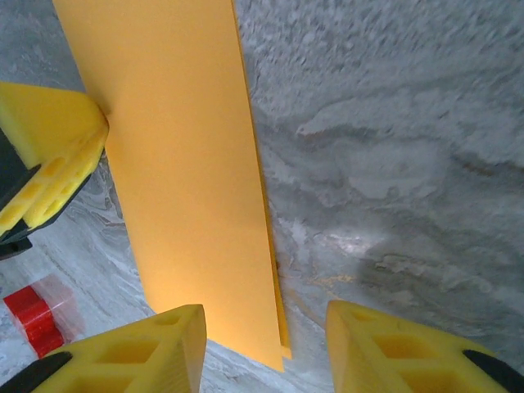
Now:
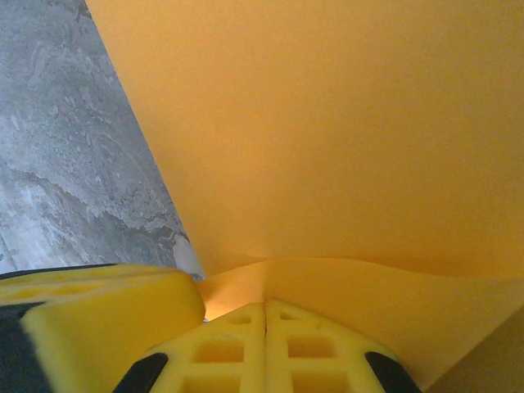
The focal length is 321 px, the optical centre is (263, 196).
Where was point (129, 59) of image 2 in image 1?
[66, 19]
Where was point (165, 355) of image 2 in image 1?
on the gripper
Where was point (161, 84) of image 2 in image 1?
[87, 35]
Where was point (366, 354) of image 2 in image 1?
on the gripper
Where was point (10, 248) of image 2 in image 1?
out of view
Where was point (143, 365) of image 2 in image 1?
on the gripper
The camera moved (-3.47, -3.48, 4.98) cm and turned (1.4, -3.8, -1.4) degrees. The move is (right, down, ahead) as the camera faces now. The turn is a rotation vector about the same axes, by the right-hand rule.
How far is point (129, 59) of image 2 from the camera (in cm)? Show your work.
Same point in image 1: (66, 19)
Lens distortion: small
Without the rotation = (66, 19) rotated by (-1.4, 3.8, 1.4) degrees = (100, 31)
Parallax in x = 100 - 129 = -29 px
Pixels from centre = 100 - 263 = -163 px
Depth = (focal length × move right - pixels from centre × move ahead) / parallax = (321 × (-3.47) - (-163) × 4.98) / (-29) = (-1113.87 - (-811.74)) / (-29) = -302.13 / (-29) = 10.4 cm
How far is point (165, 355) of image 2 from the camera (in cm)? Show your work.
Same point in image 1: it moves with the camera, so can't triangulate
Depth ≈ 6.3 cm
